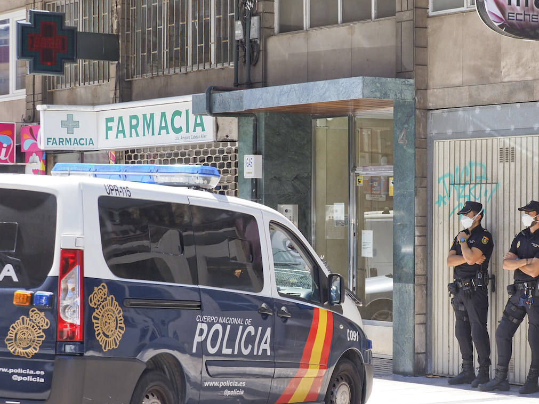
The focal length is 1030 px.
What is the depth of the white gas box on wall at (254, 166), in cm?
1456.2
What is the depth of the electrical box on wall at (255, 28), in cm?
1478.9
